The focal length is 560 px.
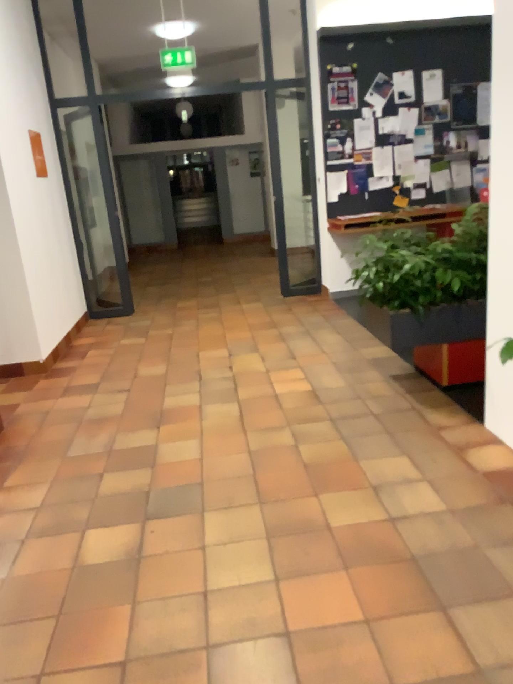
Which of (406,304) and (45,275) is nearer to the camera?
(406,304)

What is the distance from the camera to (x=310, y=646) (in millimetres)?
1688

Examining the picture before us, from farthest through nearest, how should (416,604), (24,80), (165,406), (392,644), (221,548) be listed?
(24,80), (165,406), (221,548), (416,604), (392,644)

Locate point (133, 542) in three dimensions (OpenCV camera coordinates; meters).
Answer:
(-0.50, 0.85, 2.28)

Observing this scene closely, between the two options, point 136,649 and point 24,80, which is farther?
point 24,80

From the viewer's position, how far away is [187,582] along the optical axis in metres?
2.02

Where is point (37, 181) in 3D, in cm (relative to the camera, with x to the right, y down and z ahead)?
(-188, -132, 482)

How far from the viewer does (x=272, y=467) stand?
9.03 feet

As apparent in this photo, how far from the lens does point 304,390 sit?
3.69 m

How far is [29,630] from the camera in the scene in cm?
186

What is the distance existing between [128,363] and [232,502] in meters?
2.37

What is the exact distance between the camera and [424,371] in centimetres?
363

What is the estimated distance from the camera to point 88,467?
294cm

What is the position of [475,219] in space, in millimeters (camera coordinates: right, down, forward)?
(1281, -671, 3248)

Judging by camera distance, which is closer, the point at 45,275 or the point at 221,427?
the point at 221,427

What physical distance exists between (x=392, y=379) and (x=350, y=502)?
151 cm

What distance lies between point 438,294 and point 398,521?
1496mm

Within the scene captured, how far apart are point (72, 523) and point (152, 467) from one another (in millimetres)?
521

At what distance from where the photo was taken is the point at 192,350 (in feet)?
15.6

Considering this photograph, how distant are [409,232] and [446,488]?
72.2 inches

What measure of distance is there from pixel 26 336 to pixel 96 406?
3.88 ft

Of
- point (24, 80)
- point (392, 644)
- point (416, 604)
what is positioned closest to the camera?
point (392, 644)

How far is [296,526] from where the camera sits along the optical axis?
2275 millimetres
